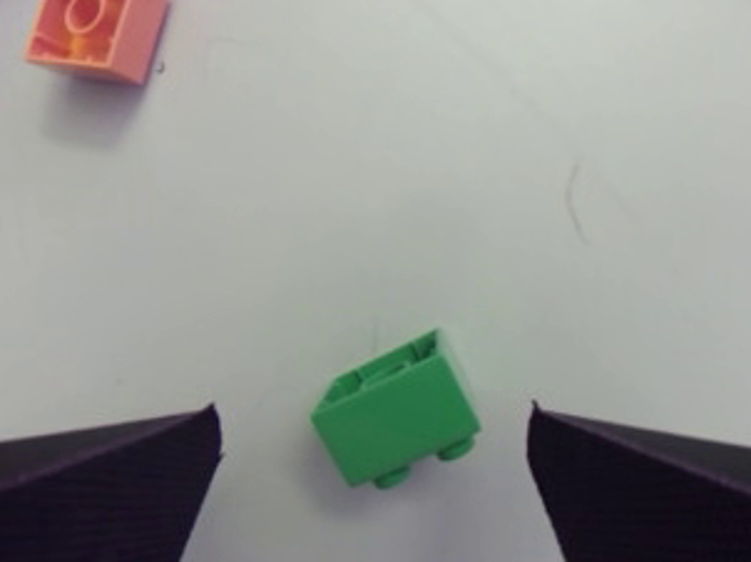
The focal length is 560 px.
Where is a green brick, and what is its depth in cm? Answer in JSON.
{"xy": [396, 411], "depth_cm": 11.4}
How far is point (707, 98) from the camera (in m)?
0.13
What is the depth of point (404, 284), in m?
0.14
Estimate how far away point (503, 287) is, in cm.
14.2
